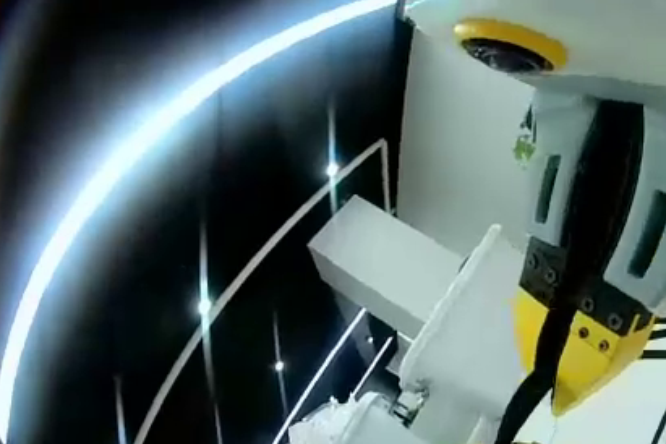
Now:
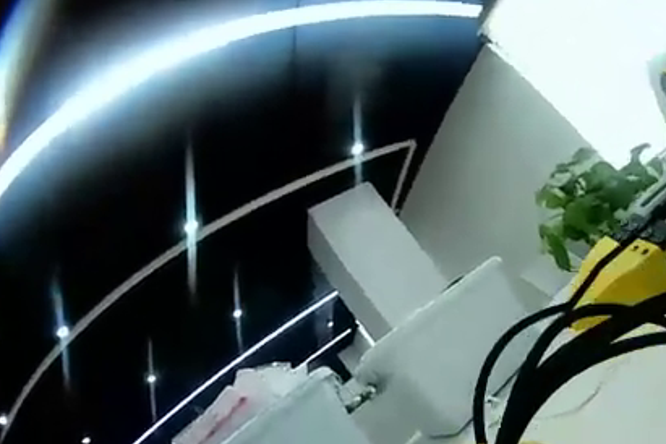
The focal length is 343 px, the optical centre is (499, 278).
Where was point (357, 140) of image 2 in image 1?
[330, 160]
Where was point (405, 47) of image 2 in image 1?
[339, 58]
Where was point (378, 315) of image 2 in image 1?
[409, 315]
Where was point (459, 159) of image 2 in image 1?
[432, 141]
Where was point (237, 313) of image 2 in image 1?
[279, 366]
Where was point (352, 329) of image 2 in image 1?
[393, 337]
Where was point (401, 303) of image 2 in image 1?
[430, 294]
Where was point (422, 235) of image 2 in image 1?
[424, 224]
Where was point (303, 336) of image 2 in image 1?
[351, 359]
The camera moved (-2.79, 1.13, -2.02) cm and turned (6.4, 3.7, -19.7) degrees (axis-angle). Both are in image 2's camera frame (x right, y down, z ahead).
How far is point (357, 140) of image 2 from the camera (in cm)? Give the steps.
Same point in image 1: (330, 160)
Lens distortion: too large to triangulate
Estimated depth ~ 285.8 cm
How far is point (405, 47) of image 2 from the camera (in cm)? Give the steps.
Same point in image 1: (339, 58)
Lens distortion: too large to triangulate
Estimated depth ~ 221.7 cm
